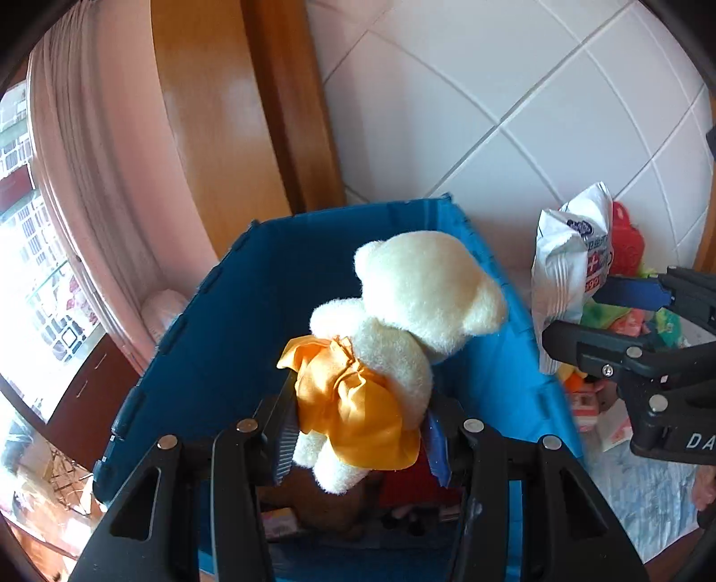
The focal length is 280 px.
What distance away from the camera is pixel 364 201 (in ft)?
2.521

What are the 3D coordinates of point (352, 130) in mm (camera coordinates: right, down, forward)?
(-6, -431, 639)

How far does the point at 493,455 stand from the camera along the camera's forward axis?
6.1 centimetres

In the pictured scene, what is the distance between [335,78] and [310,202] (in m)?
0.352

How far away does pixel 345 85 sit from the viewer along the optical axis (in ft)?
1.831

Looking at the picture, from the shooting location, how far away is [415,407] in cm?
9.2

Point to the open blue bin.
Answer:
(233, 313)

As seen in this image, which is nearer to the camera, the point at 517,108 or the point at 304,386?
the point at 304,386

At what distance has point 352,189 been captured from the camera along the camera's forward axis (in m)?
0.751

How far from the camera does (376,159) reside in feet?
2.230

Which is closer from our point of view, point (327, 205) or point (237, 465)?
point (237, 465)

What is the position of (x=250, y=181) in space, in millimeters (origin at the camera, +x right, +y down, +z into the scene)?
(-267, -288, 627)

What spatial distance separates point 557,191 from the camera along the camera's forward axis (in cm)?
59.3

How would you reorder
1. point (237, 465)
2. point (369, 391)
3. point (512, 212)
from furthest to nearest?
point (512, 212)
point (369, 391)
point (237, 465)

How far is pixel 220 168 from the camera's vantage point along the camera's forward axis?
2.022 feet

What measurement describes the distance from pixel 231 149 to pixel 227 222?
228mm

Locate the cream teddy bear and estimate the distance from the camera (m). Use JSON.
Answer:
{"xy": [402, 331], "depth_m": 0.100}

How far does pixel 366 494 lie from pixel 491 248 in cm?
73.3

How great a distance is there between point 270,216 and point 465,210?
1.765ft
